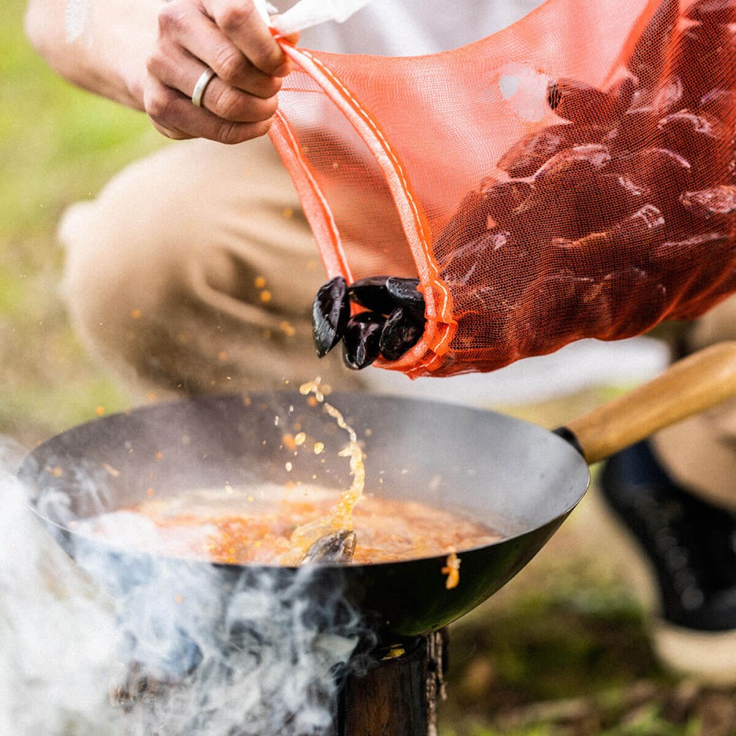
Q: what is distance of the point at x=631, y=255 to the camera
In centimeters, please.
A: 89.9 centimeters.
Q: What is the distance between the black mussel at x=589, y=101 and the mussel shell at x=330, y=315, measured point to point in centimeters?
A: 21.8 centimeters.
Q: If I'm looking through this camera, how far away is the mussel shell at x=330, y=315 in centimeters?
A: 86.3 centimeters.
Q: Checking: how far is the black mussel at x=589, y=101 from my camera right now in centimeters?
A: 87.7 centimeters.
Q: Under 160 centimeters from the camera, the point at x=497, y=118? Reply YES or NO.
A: YES.
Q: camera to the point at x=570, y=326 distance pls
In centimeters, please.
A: 91.8 centimeters.
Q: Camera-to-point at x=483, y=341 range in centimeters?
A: 87.0 centimeters.
